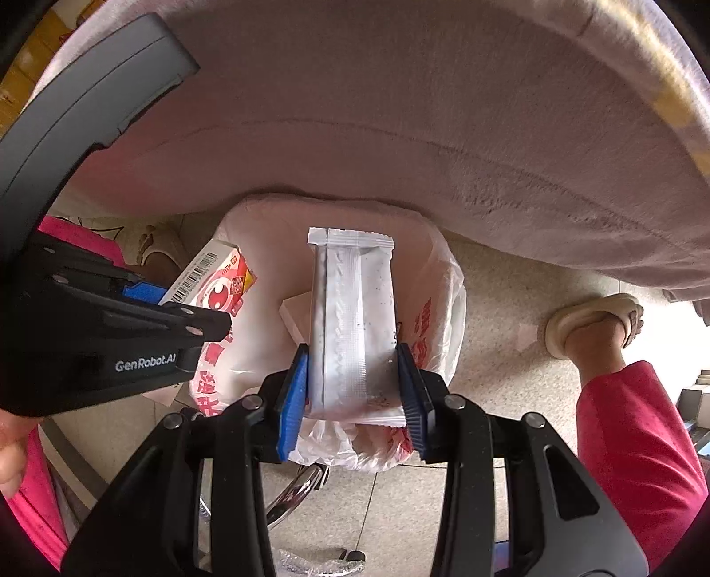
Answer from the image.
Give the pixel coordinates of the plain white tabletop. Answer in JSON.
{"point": null}

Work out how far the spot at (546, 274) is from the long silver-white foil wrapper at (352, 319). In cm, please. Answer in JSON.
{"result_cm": 44.8}

